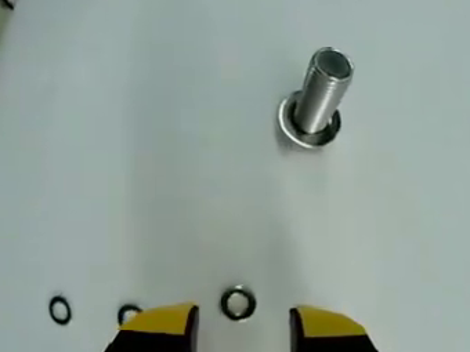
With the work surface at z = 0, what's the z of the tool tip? 2 centimeters
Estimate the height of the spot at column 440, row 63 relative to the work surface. 0 centimeters
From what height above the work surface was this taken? 16 centimeters
